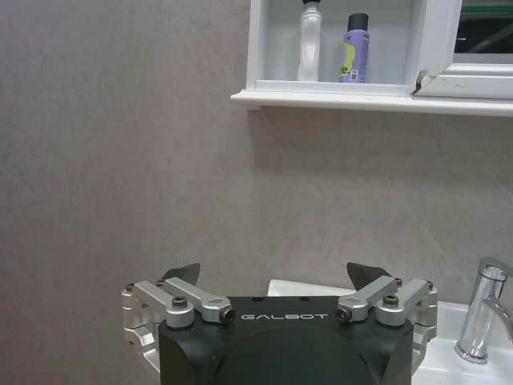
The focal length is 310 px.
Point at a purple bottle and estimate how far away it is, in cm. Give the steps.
Pixel: (353, 72)
Edge pixels: (343, 47), (368, 49)
Span in the image = √((368 − 343)² + (49 − 47)²) = 25 px
Real span ≈ 4.2 cm
Distance from the camera = focal length × real span ÷ span in the image = 310 × 4.2 ÷ 25 = 52.1 cm
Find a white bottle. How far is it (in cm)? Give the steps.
Pixel: (310, 18)
Edge pixels: (300, 40), (320, 41)
Span in the image = √((320 − 300)² + (41 − 40)²) = 20 px
Real span ≈ 3.5 cm
Distance from the camera = focal length × real span ÷ span in the image = 310 × 3.5 ÷ 20 = 54.2 cm
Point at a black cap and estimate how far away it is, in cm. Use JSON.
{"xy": [358, 20], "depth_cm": 53.2}
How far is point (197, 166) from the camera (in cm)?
68.9
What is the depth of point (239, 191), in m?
0.680
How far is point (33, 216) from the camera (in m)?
0.777
